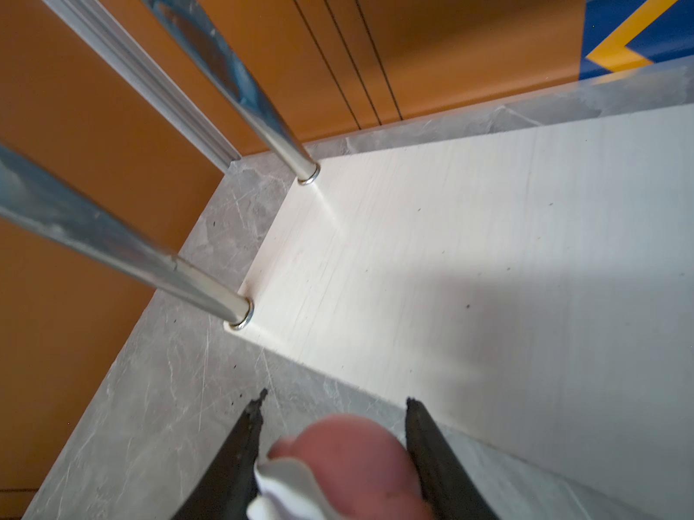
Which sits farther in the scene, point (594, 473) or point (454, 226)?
point (454, 226)

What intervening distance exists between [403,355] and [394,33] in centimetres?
34.2

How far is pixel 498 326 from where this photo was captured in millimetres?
165

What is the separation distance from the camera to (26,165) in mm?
148

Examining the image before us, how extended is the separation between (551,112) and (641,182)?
0.166 meters

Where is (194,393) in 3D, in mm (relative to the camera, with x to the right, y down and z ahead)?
(-184, 150, 348)

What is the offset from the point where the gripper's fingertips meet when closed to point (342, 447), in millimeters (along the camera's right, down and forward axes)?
(4, -2, -19)

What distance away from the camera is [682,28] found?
263mm

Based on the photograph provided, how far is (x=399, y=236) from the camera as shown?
0.743 feet

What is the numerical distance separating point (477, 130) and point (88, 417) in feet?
2.137

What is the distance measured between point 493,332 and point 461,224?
73 millimetres

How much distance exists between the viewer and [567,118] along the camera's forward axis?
0.921 feet

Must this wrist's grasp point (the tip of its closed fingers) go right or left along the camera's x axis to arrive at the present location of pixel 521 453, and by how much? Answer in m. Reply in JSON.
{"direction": "right", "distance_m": 0.083}

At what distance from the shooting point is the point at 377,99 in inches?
16.56

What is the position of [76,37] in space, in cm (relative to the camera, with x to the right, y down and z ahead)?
(-43.5, -33.4, 44.0)

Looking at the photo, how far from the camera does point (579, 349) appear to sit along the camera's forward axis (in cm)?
14.4

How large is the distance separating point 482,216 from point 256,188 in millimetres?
412

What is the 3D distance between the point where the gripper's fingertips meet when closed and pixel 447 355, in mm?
97

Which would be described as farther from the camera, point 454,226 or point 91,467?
point 91,467

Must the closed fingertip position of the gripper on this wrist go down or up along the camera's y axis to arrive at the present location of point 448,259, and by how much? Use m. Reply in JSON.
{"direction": "up", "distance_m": 0.048}

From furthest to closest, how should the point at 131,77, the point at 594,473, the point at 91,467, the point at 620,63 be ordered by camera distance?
the point at 131,77 > the point at 91,467 > the point at 620,63 > the point at 594,473

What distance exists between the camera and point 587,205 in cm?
17.3

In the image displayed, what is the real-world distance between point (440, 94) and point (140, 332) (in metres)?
0.569

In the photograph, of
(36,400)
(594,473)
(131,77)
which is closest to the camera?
(594,473)

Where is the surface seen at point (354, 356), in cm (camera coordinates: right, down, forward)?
(0.5, 6.0, 19.7)

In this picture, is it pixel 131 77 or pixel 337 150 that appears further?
pixel 131 77

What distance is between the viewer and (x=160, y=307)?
480mm
